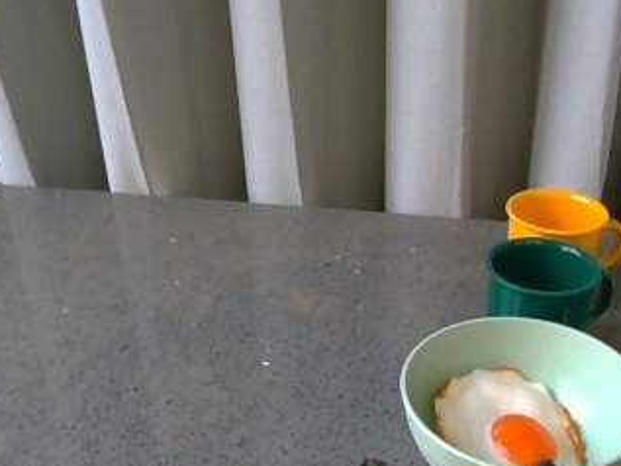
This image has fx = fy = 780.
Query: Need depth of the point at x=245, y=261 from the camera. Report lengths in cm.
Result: 64.4 cm
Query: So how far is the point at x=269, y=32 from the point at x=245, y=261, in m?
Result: 0.184 m
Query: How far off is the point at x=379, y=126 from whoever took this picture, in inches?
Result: 28.5 in
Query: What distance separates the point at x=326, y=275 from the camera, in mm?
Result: 618 mm
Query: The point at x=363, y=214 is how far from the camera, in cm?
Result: 72.2 cm
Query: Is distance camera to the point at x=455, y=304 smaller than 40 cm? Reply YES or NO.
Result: NO
